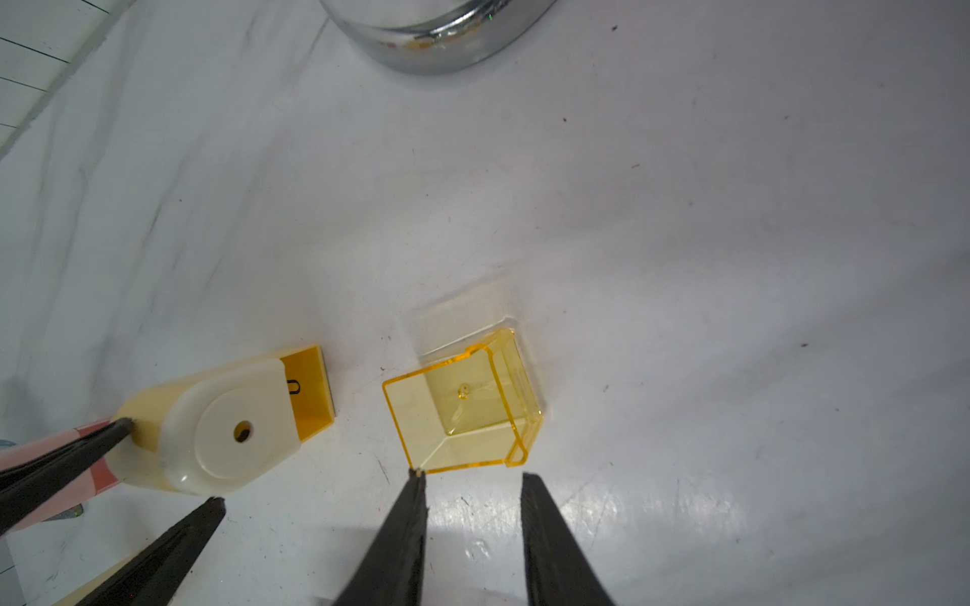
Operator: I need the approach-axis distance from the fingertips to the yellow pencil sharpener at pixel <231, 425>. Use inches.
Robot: 1.7 in.
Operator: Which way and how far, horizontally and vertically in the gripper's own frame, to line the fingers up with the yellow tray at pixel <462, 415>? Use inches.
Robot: Left: 0.3 in / down: 1.6 in.
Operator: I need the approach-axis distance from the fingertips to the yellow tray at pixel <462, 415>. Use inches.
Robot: 2.9 in.
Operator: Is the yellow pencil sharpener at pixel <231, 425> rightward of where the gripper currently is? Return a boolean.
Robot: False
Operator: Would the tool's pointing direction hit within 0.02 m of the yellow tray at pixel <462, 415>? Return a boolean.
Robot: False
